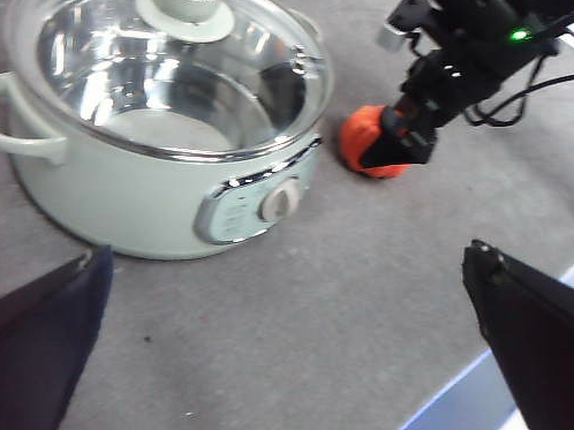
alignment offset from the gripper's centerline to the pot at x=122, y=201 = 11.6 cm left, 8.5 cm down
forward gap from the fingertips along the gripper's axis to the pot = 21.2 cm
